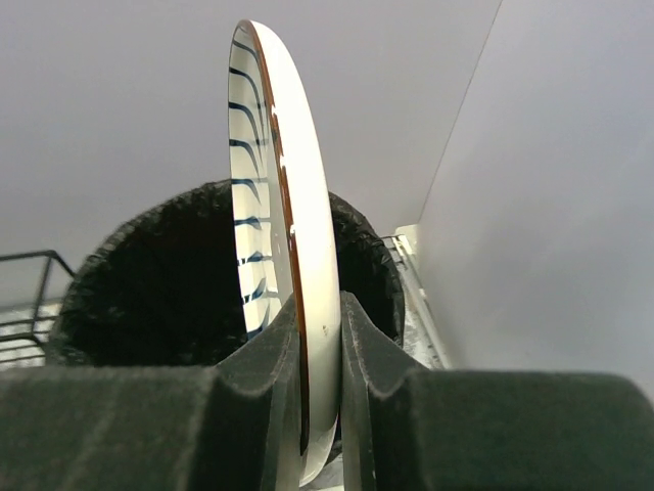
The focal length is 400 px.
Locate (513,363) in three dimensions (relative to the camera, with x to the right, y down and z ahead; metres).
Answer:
(0.220, 0.134, 0.472)

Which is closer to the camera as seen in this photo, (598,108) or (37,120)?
(598,108)

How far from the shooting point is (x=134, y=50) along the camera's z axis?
35.4cm

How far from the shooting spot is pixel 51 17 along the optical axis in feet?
1.04

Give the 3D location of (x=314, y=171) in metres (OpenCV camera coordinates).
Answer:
(-0.003, -0.020, 0.105)

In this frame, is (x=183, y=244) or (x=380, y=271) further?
(x=183, y=244)

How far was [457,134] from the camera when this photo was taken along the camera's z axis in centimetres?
53.4

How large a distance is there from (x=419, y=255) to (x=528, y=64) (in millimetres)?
360

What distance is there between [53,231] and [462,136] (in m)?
0.53

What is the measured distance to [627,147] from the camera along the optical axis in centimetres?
30.3

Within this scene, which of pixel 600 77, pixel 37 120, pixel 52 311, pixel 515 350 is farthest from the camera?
pixel 52 311

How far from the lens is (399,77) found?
0.46m

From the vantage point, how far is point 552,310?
403 millimetres

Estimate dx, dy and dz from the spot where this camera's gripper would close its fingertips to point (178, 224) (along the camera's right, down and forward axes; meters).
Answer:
(-0.131, -0.042, 0.207)

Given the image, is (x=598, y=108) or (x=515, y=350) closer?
(x=598, y=108)

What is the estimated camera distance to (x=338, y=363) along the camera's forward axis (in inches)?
4.10

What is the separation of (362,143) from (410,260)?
0.852ft

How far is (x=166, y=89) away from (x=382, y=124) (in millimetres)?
254

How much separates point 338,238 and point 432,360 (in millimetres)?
312

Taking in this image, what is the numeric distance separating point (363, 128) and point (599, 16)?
0.26 meters

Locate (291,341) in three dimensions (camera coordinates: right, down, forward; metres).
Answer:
(-0.009, 0.022, 0.096)

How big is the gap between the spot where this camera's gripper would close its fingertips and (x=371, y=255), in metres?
0.19

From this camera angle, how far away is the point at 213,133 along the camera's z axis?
1.453ft

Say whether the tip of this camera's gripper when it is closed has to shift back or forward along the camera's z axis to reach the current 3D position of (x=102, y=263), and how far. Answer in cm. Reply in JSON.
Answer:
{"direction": "forward", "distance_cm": 16.2}

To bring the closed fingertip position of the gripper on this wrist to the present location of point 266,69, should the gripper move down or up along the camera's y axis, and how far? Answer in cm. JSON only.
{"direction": "up", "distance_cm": 7.1}

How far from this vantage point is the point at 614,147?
31.4cm

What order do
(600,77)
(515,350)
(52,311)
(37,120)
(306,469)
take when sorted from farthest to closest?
(52,311) > (515,350) > (37,120) > (600,77) > (306,469)
